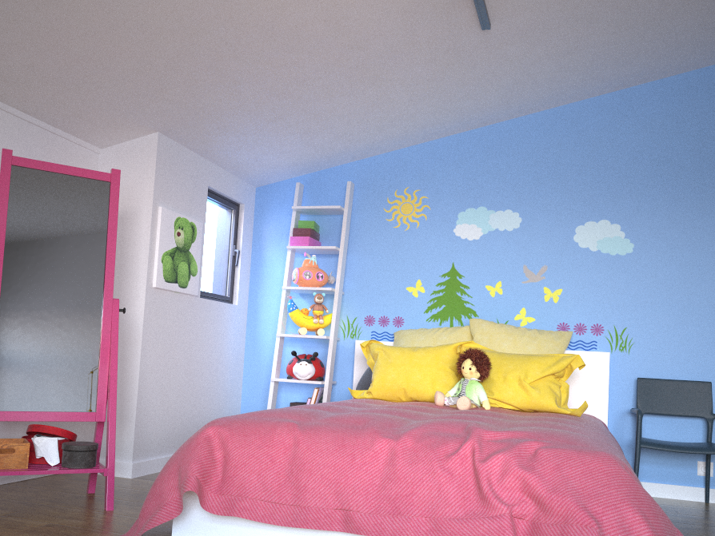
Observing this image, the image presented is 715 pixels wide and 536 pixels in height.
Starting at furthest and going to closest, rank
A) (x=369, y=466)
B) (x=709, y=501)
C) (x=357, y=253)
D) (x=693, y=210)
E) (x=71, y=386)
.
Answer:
(x=357, y=253) > (x=693, y=210) > (x=709, y=501) > (x=71, y=386) > (x=369, y=466)

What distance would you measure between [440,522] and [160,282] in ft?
7.47

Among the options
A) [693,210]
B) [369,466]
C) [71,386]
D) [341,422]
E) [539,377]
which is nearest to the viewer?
[369,466]

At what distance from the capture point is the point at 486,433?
235cm

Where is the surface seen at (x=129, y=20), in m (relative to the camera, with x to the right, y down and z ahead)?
(-0.89, -0.97, 2.84)

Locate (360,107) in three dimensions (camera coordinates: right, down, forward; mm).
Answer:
(16, -888, 3984)

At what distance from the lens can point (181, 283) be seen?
13.3 ft

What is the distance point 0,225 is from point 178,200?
121 centimetres

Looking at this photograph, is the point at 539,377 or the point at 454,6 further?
the point at 539,377

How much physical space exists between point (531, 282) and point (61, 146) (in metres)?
2.77

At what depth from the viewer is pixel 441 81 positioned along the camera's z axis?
384 cm

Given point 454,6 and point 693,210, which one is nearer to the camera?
point 454,6

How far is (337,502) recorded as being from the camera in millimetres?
2273

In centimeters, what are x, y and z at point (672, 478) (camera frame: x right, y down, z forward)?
(178, 120, 395)

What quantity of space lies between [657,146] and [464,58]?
4.68 feet

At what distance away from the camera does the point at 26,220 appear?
3.03 metres

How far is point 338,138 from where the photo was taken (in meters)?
4.37

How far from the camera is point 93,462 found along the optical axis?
115 inches

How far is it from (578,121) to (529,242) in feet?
2.62

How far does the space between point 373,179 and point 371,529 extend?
9.57 feet

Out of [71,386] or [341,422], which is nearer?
[341,422]

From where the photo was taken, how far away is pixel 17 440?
2.92 metres

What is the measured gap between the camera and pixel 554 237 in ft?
14.3
